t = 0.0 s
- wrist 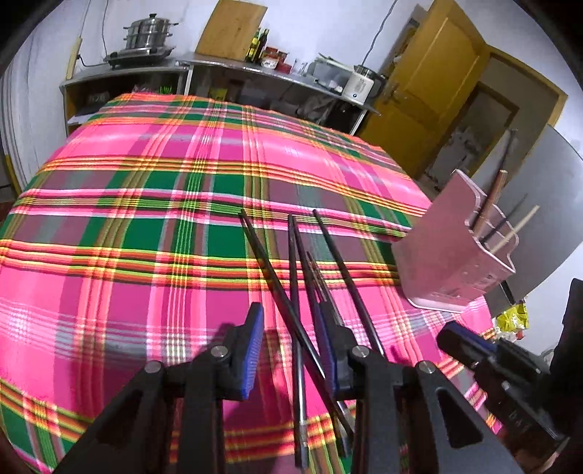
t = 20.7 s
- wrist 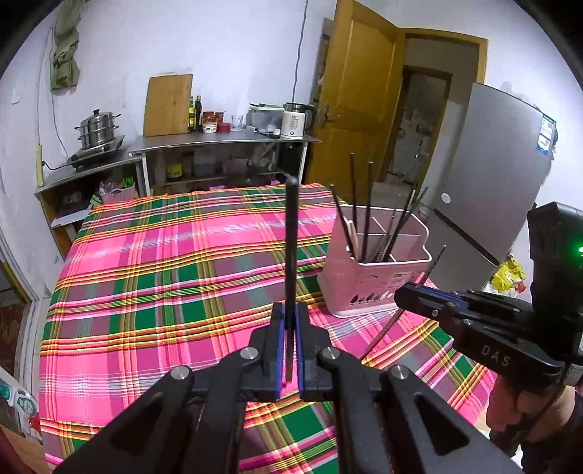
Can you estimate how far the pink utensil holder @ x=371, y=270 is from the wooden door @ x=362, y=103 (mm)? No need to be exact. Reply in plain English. I get 1701 millimeters.
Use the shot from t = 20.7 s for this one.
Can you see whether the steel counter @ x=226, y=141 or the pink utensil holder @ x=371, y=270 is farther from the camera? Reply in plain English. I'd go with the steel counter.
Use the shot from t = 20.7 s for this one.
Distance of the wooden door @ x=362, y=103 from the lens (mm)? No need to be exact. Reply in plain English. 1407 millimeters.
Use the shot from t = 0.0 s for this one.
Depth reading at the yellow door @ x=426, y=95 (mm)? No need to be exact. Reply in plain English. It's roughly 1097 millimeters from the lens.
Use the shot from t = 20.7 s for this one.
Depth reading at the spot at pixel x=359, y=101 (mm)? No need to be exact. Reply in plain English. Roughly 1391 millimeters.
